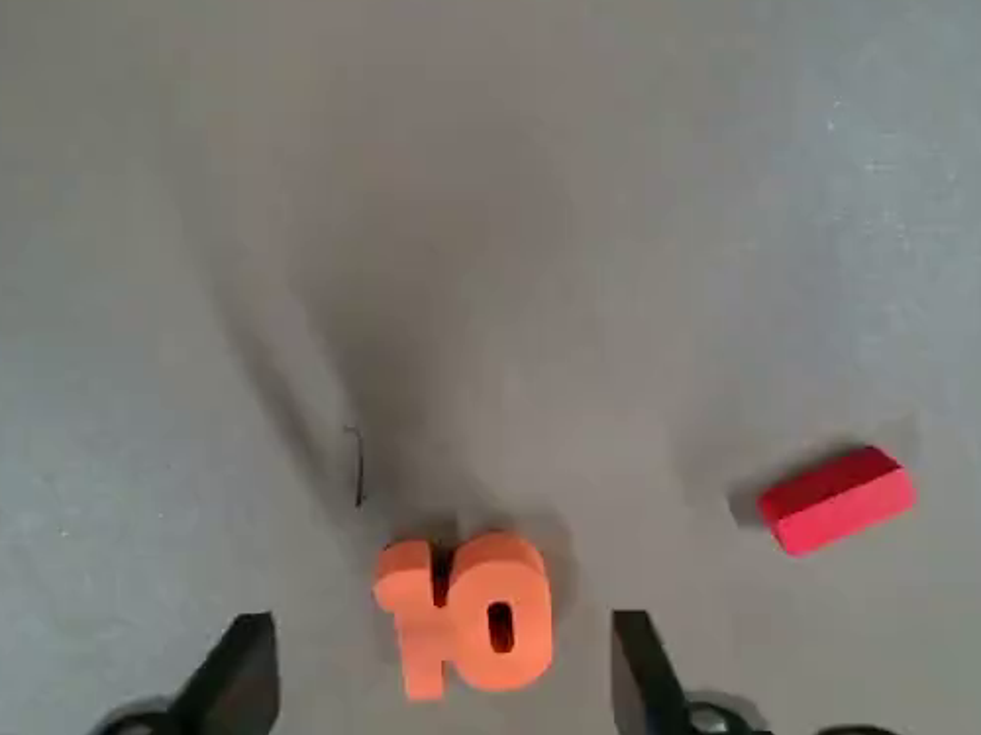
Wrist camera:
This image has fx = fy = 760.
> How long is the small red block physically? I need it in cm.
3.3
> Edge to edge, how wide is the small red block? I need it in cm.
1.7
> Could you estimate how far the small red block is from the camera? I need it in cm.
17.2
